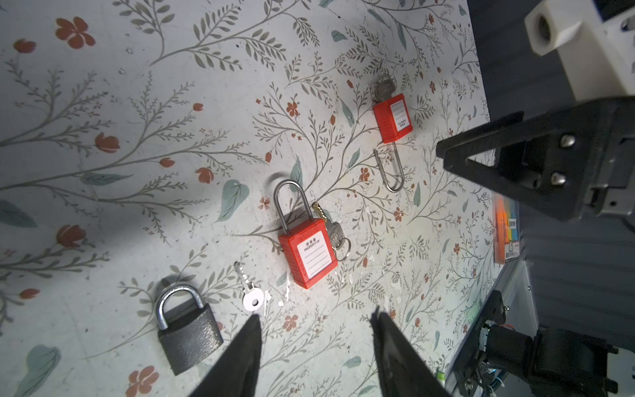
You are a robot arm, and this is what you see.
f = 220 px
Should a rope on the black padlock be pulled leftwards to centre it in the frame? No
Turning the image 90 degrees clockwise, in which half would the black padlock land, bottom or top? Top
